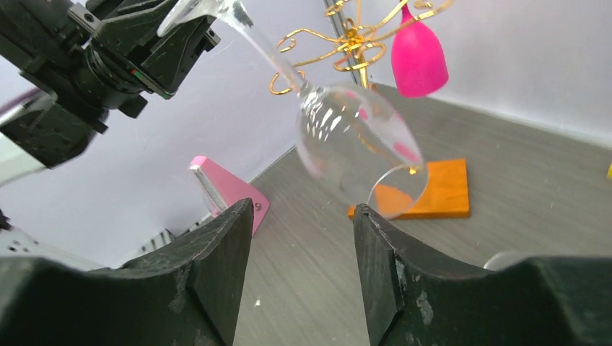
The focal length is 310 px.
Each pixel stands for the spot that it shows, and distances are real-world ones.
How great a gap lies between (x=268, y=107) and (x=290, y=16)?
24.1cm

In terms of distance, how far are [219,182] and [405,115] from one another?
1.542ft

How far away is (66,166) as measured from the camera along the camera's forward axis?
67.2cm

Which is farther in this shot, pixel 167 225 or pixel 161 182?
pixel 167 225

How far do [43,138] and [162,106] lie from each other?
0.459 metres

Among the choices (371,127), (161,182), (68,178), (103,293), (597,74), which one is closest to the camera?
(103,293)

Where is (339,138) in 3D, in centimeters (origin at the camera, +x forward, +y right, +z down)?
(19.2, 1.9, -2.2)

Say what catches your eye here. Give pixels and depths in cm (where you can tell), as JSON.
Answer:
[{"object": "pink wine glass", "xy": [418, 54]}, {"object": "rack", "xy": [353, 40], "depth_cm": 40.4}, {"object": "bowl", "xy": [353, 140], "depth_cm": 19.1}]

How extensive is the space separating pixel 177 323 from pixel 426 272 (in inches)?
2.10

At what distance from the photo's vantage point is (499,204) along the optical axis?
0.510 metres

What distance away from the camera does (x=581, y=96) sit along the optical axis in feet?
1.665

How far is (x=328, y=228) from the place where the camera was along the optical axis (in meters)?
0.628

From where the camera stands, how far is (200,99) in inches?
30.07

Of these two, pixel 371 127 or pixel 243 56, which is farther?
pixel 243 56

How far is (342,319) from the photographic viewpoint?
48.9 centimetres

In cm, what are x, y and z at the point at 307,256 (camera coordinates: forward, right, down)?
(60.2, -0.2, 15.9)

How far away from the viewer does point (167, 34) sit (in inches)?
7.84

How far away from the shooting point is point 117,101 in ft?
0.988
